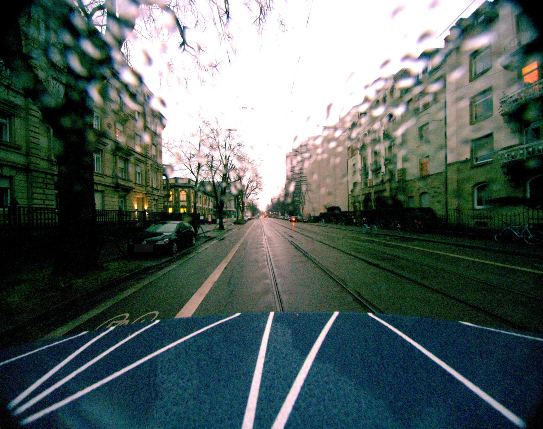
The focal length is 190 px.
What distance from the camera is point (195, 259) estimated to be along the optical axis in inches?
317

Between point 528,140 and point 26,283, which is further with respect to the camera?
point 528,140

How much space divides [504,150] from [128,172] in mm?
32875

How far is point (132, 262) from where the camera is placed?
24.2ft

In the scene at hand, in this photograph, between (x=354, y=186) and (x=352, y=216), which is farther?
(x=354, y=186)

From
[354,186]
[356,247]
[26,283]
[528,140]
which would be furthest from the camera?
[354,186]

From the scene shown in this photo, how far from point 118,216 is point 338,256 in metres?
13.0

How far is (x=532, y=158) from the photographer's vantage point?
41.5 ft

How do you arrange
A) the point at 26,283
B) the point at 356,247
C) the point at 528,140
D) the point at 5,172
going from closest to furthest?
the point at 26,283, the point at 356,247, the point at 5,172, the point at 528,140

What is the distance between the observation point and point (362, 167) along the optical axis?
3161 cm

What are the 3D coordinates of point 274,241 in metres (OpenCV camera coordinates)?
(0.14, 1.57, 12.02)

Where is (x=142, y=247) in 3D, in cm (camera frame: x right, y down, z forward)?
(-505, 121, 741)

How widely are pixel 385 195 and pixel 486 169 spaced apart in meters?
9.07

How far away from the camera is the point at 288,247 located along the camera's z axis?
964 centimetres

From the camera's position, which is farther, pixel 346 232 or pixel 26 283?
pixel 346 232

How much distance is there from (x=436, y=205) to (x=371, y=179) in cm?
1088

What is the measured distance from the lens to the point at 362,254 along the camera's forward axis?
307 inches

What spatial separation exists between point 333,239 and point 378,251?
166 inches

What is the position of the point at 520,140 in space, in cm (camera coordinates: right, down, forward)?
(1618, -496, 1244)

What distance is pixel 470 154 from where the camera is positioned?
1577 cm

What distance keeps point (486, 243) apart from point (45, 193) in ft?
85.9

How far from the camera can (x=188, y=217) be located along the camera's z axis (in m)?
23.2

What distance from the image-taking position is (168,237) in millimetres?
8219
